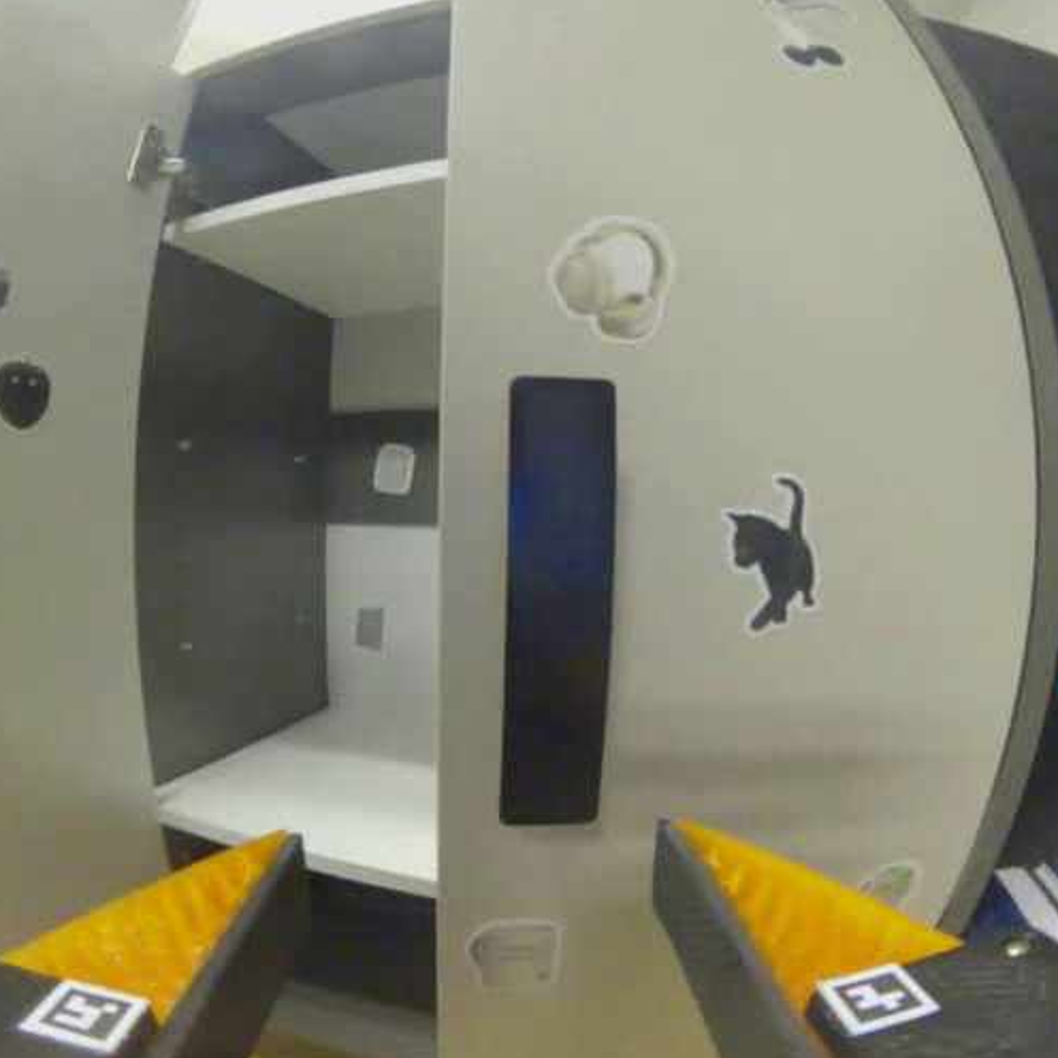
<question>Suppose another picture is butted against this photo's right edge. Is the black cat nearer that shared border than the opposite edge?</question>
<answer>yes</answer>
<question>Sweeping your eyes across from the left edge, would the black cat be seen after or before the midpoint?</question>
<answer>after</answer>
